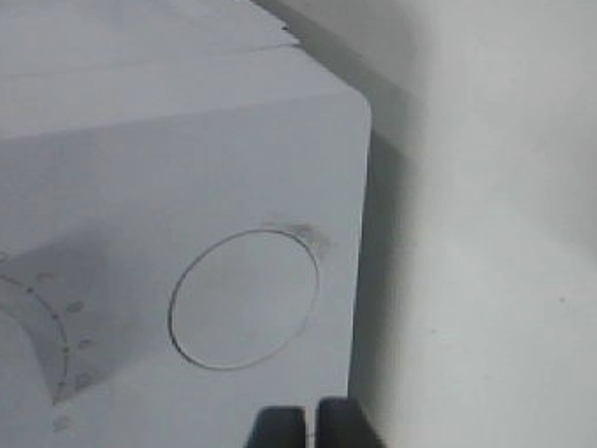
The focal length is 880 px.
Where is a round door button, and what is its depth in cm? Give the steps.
Position in the image: (241, 299)
Edge pixels: (186, 358), (302, 241)
Size in pixels = √((302 - 186)² + (358 - 241)²) = 165 px
Physical size ≈ 3.6 cm
Distance = focal length × physical size / size in pixels = 880 × 3.6 / 165 = 19.2 cm
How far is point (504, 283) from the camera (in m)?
0.178
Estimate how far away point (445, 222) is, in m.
0.194
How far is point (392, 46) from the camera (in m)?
0.204
